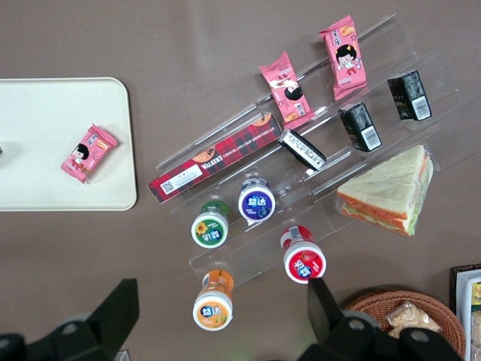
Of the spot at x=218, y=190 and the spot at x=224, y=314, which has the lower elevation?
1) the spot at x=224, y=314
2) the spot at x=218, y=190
2
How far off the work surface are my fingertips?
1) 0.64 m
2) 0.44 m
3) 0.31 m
2
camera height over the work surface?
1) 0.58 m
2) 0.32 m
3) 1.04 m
1
